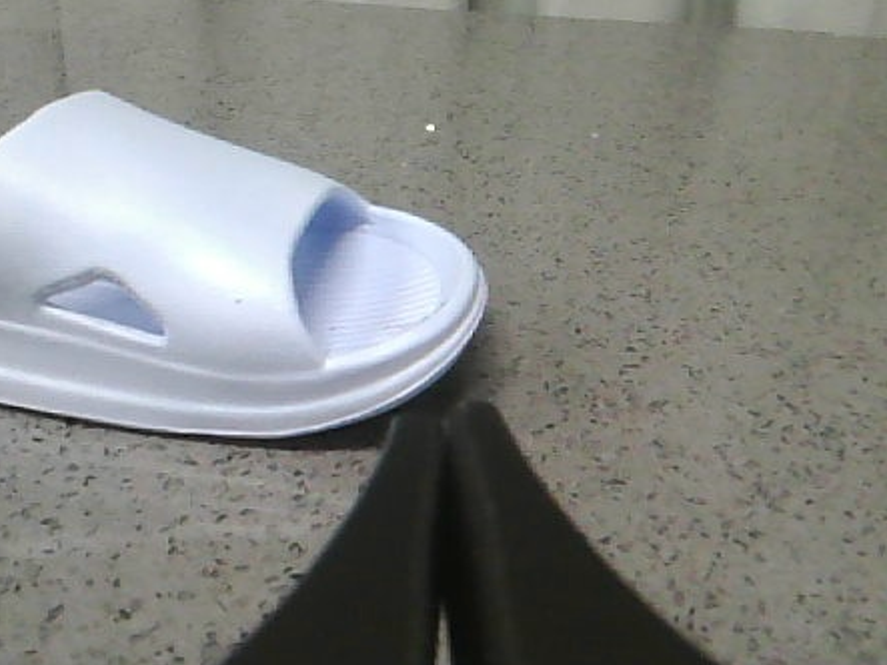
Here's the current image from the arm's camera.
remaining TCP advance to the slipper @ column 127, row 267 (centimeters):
11.5
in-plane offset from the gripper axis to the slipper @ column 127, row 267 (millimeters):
left: 75, down: 22
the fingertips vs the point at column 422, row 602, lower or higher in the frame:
higher
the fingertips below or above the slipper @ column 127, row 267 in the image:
below
